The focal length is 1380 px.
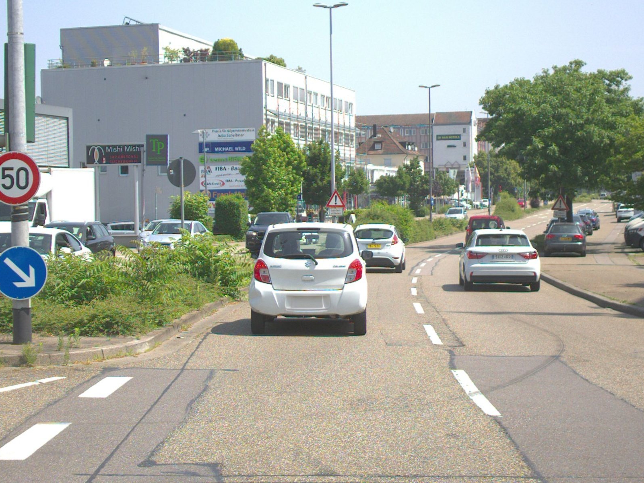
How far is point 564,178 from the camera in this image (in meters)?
63.8

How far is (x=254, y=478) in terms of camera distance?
839cm

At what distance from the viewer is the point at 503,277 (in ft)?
99.4

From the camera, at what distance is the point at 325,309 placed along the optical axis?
58.4 ft

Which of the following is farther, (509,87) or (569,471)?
(509,87)

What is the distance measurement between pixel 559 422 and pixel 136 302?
840 centimetres

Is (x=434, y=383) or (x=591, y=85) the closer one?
(x=434, y=383)

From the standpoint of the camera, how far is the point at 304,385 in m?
13.3

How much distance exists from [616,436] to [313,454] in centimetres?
250

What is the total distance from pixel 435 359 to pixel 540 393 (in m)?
3.12

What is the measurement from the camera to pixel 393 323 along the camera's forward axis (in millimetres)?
21251

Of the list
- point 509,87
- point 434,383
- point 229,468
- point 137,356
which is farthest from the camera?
point 509,87

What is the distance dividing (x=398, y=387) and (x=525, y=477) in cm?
466

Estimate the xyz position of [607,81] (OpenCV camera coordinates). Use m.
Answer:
(15.27, -8.51, 74.05)

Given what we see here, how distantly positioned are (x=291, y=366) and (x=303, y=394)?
96.9 inches

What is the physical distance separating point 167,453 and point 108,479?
110 cm

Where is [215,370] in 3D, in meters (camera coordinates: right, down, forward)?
(-1.11, 1.34, 14.35)

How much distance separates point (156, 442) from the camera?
31.8 feet

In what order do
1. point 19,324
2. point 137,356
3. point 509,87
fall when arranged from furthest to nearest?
point 509,87, point 19,324, point 137,356

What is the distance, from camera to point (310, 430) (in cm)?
1035

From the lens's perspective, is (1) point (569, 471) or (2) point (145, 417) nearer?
(1) point (569, 471)

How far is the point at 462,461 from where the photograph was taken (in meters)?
9.06

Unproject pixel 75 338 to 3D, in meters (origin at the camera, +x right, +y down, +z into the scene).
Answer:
(-2.68, 1.05, 14.94)
